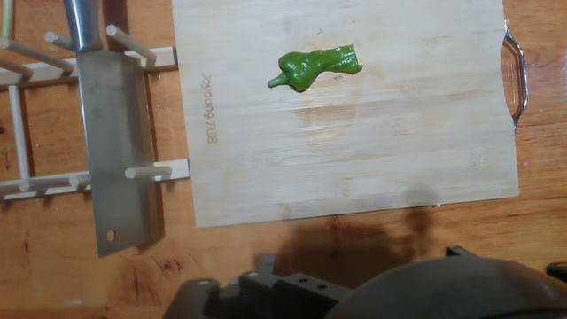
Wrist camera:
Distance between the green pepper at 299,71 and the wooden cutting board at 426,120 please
Approximately 13.9 centimeters.
